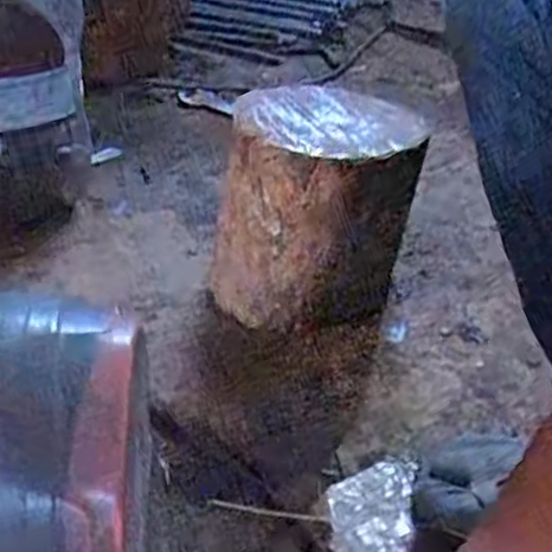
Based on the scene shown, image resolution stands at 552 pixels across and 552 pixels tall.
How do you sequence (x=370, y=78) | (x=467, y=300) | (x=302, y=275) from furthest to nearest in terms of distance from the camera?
(x=370, y=78) > (x=467, y=300) > (x=302, y=275)

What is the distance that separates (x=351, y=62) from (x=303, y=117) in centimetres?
84.0

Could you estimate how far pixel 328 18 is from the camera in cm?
166.0

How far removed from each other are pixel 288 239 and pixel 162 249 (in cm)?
23.2

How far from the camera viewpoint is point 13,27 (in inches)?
35.45

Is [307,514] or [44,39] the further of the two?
[44,39]

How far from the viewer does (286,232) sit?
2.281 feet

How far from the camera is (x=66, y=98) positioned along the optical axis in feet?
2.801

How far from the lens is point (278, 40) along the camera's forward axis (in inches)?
60.04

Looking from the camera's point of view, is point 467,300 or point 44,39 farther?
point 44,39

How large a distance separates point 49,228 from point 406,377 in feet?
1.665

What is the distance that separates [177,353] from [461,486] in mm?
300

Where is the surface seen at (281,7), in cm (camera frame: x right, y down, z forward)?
(1.2, -61.1, 170.1)

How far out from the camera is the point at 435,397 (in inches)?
27.32

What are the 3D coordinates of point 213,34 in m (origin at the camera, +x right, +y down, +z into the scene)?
(-0.124, -0.483, 1.499)

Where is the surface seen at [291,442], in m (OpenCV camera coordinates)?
(0.014, 0.141, 0.632)

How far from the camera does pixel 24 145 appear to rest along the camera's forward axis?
33.55 inches

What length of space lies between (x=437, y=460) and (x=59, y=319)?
444 mm

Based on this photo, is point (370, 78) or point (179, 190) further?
point (370, 78)

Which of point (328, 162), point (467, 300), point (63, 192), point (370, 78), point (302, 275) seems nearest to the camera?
point (328, 162)

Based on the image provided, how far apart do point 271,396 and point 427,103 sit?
0.846 metres

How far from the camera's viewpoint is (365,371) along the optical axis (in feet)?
2.359

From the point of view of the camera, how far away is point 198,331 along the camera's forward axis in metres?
0.767
